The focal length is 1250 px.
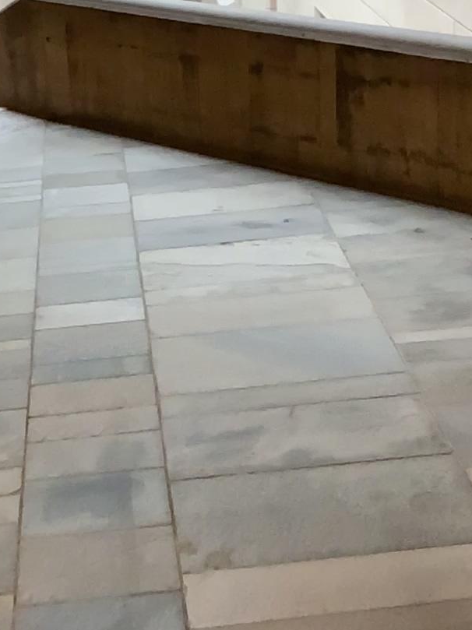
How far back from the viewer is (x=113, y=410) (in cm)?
288

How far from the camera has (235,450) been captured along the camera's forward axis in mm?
2698

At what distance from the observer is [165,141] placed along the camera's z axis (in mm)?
4641

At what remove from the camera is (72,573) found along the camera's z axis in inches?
92.4

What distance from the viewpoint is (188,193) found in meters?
4.15

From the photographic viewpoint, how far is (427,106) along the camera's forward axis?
3854mm

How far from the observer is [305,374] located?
2.98 meters

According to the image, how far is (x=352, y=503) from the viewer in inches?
98.6

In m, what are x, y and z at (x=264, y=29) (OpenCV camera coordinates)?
(0.10, -0.97, 4.22)

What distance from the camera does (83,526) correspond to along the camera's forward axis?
248 centimetres
